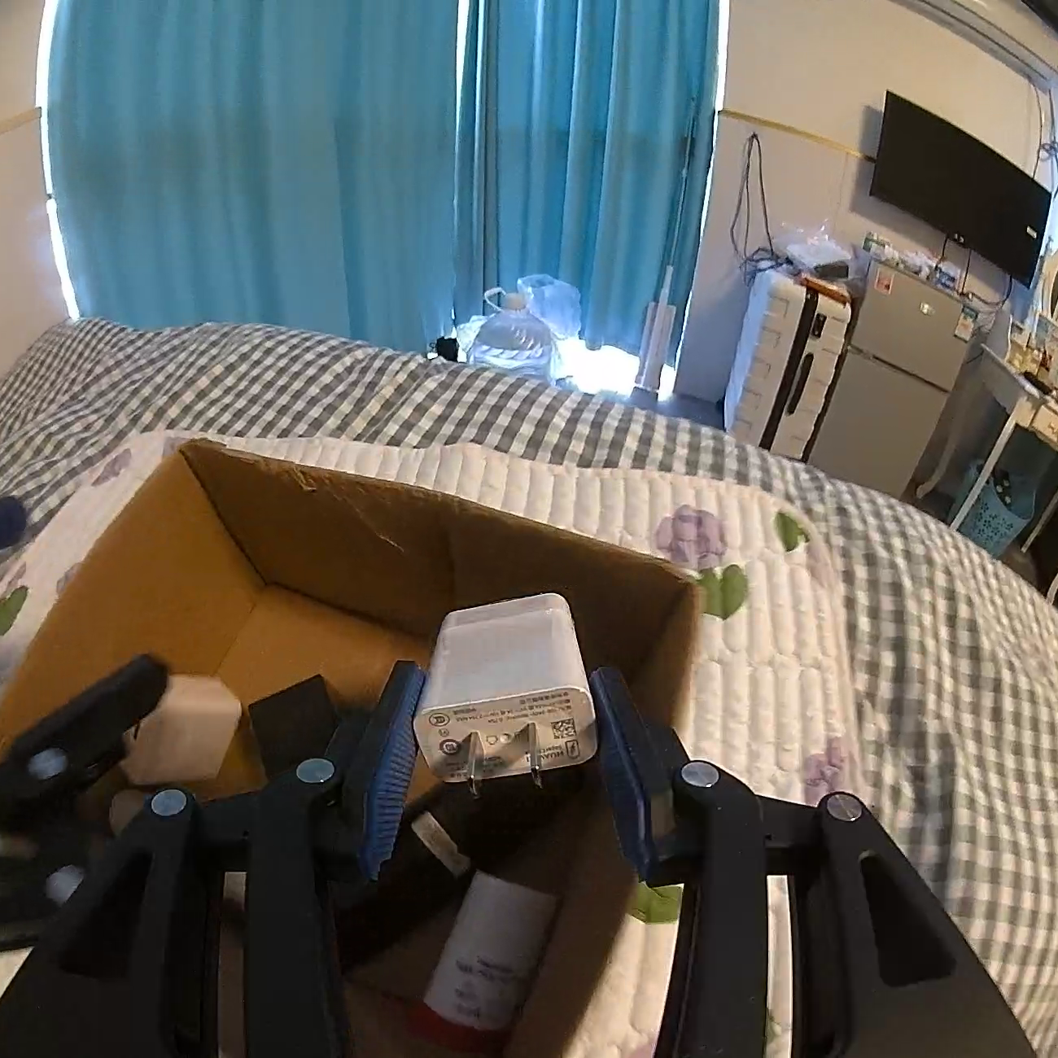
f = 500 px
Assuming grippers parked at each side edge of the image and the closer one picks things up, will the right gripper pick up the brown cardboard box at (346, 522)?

no

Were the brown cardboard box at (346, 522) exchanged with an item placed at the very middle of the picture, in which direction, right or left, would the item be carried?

left

